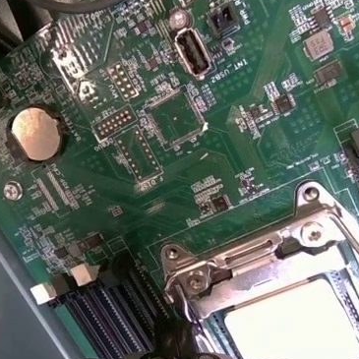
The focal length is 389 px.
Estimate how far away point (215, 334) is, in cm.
15.9
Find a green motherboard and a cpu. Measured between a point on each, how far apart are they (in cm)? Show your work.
Green motherboard: pixel (222, 128), depth ≈ 13.6 cm
Cpu: pixel (300, 326), depth ≈ 14.6 cm
Gap in the image plane ≈ 8.0 cm
Depth gap = 14.6 − 13.6 = 1.0 cm
Total distance = √(gap in the image plane² + depth gap²) = √(8.0² + 1.0²) = 8.1 cm
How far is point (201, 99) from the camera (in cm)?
13.5
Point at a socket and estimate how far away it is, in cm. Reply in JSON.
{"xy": [292, 295], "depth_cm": 14.3}
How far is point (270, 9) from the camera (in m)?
0.12
